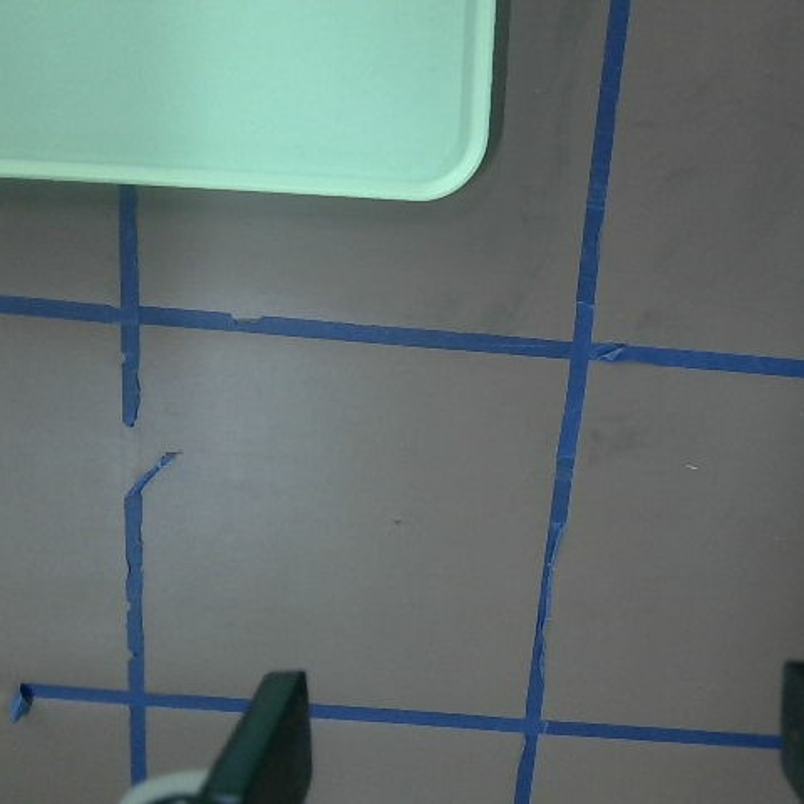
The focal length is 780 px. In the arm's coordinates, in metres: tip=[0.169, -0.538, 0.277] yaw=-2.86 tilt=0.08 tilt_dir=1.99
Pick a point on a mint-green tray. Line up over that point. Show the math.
Mint-green tray: pixel (280, 96)
Going straight down, the gripper lands at: (501, 417)
Error right in the image ≈ -0.108 m
Error up in the image ≈ 0.170 m
Image right, in the arm's axes = (cos(yaw), sin(yaw)) = (cos(-2.86), sin(-2.86)) = (-0.961, -0.278)
Image up, in the arm's axes = (-sin(yaw), cos(yaw)) = (0.278, -0.961)
Move = error right * image right + error up * image up = -0.108 * (-0.961, -0.278) + 0.170 * (0.278, -0.961) = (0.151, -0.133) m
New position = tip + move = (0.169, -0.538) + (0.151, -0.133) = (0.320, -0.671) m
Length of the move = sqrt(0.151^2 + (-0.133)^2) = 0.201 m
Lined up before moving (within 0.02 m)? 0.201 >= 0.02, so no
